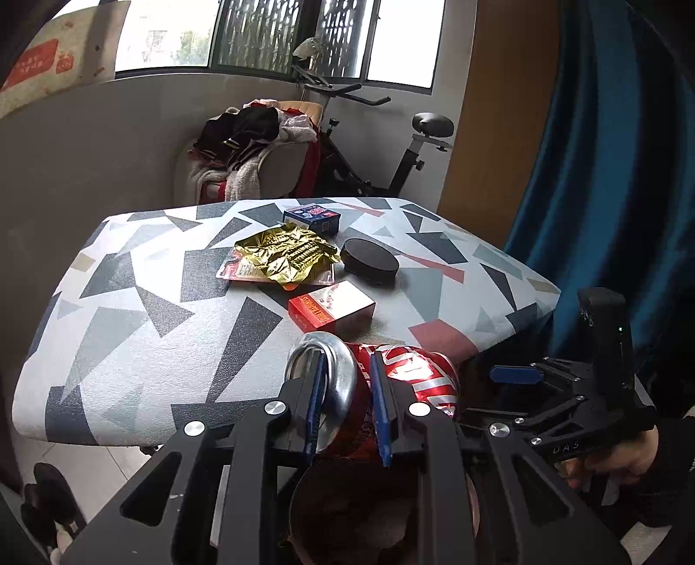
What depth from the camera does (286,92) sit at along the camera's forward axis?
4.482 ft

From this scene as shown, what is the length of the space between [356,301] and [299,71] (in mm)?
1426

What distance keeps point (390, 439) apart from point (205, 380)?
216 mm

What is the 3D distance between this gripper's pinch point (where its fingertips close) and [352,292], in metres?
0.20

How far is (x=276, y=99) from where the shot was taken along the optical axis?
133.3cm

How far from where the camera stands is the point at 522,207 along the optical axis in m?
0.70

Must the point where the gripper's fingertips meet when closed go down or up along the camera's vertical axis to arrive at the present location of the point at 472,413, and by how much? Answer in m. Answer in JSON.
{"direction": "down", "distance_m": 0.059}

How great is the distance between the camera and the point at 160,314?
275 millimetres

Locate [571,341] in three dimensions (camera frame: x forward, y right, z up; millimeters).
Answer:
(360, 424, -97)

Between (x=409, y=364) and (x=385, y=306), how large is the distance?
0.22 m

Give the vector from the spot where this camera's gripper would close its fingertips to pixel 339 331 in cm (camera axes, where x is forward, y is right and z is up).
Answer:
(17.0, -0.7, -1.3)

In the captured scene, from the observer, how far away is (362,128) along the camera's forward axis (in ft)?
4.63

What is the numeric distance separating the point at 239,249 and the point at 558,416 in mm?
399

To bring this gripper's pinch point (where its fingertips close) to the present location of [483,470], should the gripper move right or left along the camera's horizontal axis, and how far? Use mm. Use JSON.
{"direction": "right", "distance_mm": 40}

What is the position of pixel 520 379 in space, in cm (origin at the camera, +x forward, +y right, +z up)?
(22.2, 18.0, -9.2)

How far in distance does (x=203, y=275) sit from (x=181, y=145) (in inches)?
43.53

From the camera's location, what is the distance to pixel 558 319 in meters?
0.39

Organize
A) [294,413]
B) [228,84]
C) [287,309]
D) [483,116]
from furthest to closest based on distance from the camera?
[228,84]
[483,116]
[287,309]
[294,413]

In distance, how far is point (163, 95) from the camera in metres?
0.75

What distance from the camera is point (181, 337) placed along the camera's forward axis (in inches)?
10.12

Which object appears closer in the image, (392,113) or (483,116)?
(483,116)

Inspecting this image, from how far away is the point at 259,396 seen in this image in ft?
0.72

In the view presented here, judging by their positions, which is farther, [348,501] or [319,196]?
[319,196]

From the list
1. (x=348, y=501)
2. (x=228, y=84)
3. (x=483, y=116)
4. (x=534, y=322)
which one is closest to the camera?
(x=348, y=501)

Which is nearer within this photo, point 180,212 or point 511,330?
point 511,330

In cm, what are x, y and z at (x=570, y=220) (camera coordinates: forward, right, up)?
(50.0, 59.0, 18.2)

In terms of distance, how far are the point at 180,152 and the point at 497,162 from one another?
136.9 centimetres
